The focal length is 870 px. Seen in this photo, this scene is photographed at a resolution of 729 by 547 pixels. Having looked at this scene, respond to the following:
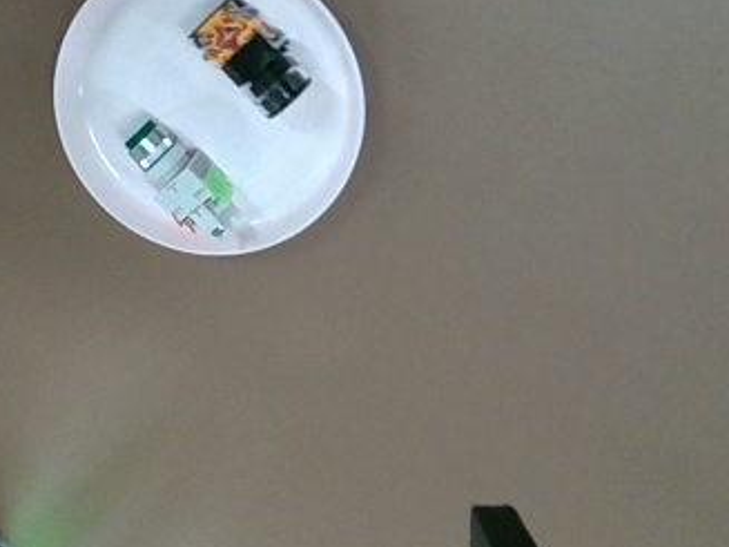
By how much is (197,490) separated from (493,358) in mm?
237

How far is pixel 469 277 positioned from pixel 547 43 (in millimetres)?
151

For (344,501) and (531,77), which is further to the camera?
(344,501)

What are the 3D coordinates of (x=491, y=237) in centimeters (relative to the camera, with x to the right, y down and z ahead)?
(7.7, -2.3, 54.0)

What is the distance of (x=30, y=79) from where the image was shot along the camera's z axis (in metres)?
0.501

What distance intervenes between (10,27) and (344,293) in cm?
26.4

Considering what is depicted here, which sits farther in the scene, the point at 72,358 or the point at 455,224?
the point at 72,358

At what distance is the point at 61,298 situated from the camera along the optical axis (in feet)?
1.861

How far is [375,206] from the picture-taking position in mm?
533

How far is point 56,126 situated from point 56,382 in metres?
0.190

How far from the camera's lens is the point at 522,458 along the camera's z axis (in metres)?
0.610

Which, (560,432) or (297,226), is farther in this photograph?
(560,432)

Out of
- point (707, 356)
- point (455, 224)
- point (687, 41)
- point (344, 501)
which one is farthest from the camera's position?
point (344, 501)

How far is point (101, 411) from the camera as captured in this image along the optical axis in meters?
0.607

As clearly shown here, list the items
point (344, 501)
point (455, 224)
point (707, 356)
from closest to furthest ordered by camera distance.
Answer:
point (455, 224), point (707, 356), point (344, 501)

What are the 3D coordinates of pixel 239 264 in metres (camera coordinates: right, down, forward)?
(-0.081, -0.006, 0.553)

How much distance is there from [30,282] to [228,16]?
9.17 inches

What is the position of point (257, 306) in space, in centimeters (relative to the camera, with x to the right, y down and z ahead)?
(-7.1, 2.2, 56.6)

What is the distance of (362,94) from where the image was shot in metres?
0.486

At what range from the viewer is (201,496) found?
0.637m

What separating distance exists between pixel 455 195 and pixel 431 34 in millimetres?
98

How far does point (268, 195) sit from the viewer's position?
52.4 centimetres

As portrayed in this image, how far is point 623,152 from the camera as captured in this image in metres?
0.514
